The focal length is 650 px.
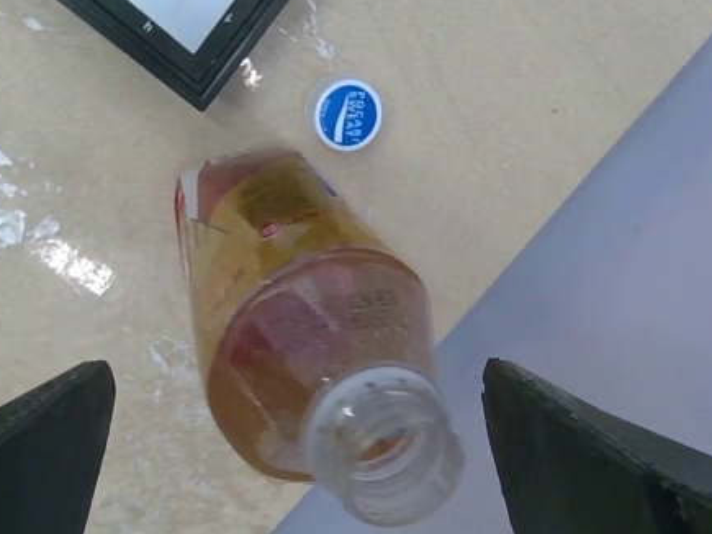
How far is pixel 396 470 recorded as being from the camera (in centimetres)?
13.3

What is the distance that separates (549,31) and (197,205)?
18.0 cm

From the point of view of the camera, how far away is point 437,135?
0.976 feet

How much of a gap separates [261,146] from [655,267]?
186 millimetres

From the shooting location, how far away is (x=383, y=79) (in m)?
0.281

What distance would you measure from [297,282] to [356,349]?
0.022m

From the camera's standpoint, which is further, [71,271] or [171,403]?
[171,403]

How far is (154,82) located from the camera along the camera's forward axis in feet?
0.829

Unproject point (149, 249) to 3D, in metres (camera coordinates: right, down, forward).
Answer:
(-0.090, -0.008, 0.276)

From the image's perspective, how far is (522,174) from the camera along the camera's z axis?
319 mm

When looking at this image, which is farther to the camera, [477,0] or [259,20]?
[477,0]

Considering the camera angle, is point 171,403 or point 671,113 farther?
point 671,113

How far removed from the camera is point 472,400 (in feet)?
1.096

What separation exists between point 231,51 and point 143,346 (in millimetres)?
138

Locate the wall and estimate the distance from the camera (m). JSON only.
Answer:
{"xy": [683, 223], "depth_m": 0.307}

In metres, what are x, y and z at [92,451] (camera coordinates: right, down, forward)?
(-0.056, 0.039, 0.130)

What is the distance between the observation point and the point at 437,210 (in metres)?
0.311

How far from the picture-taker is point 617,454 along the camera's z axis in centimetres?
9.0
